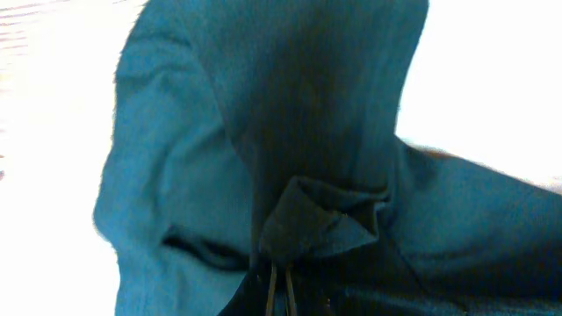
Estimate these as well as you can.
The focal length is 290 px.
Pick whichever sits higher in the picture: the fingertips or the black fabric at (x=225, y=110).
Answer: The black fabric at (x=225, y=110).
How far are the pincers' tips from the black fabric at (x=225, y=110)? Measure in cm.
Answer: 9.5 cm.
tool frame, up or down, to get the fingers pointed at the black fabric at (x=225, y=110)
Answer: Up.
